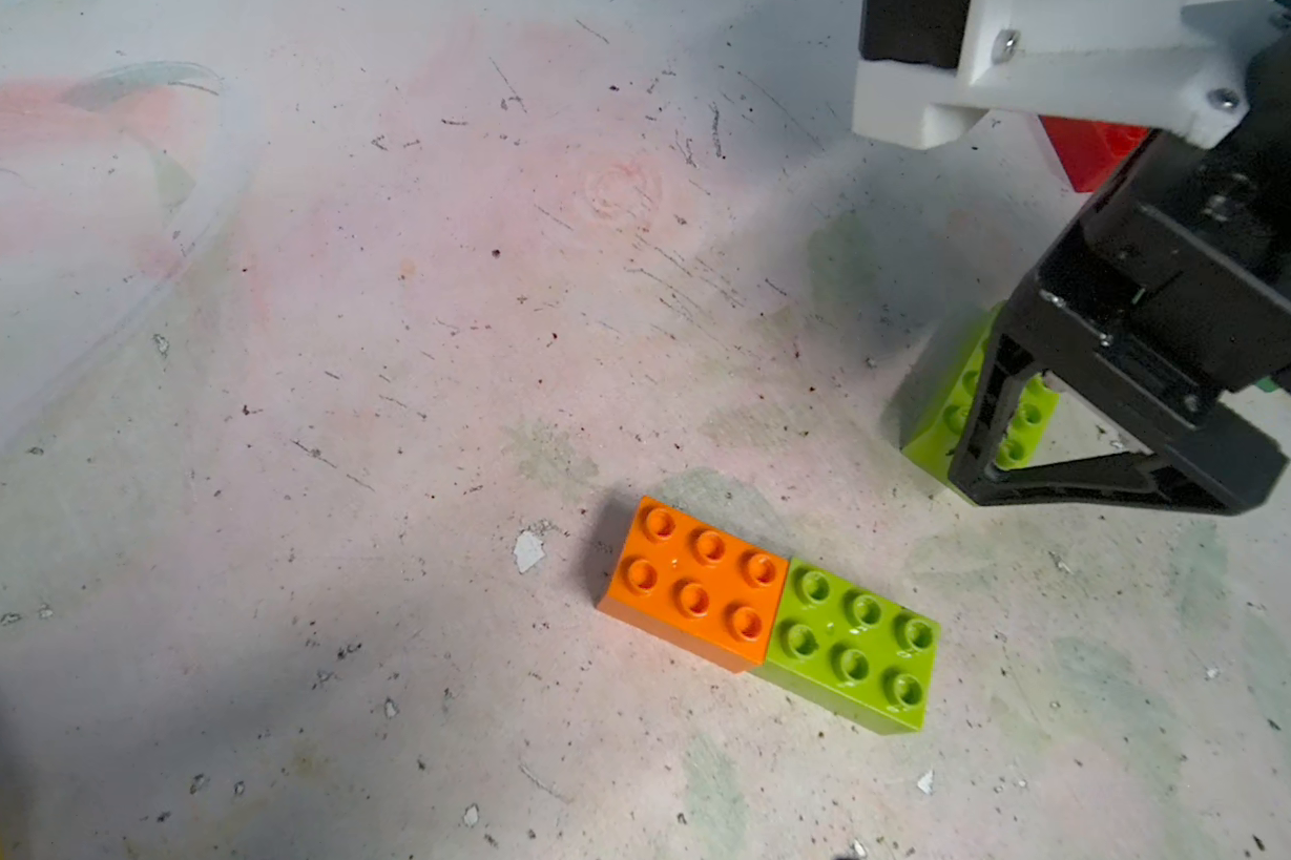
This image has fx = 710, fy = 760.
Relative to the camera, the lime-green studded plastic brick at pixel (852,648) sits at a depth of one hundred ninety-nine millimetres.
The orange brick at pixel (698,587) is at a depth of two hundred millimetres.
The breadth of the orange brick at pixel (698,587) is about forty-six millimetres.
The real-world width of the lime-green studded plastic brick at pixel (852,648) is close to forty-four millimetres.
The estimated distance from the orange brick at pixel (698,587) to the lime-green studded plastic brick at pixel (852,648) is forty-six millimetres.
